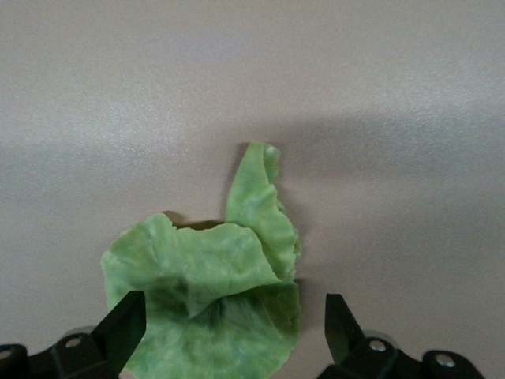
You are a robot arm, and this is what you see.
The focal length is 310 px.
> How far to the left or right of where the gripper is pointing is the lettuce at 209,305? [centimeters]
Left: 1.4 cm
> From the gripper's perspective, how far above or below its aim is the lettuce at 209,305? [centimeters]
Up: 0.3 cm
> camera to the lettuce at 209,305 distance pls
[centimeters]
About 16.1 cm
